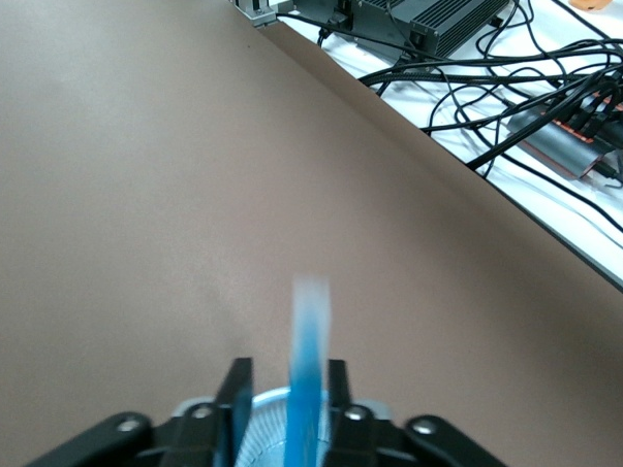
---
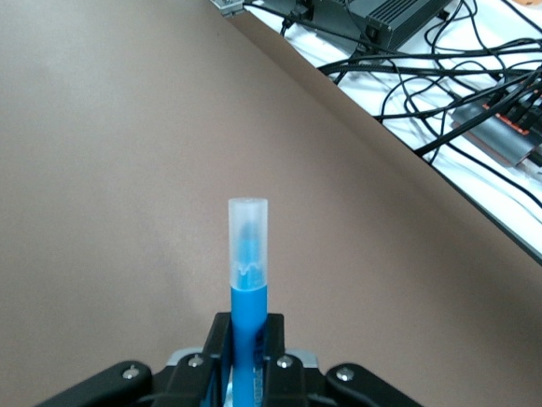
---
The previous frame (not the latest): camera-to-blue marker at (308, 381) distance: 0.15m.
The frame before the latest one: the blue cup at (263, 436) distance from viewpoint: 0.21m.
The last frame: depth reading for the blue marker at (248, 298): 0.14m.
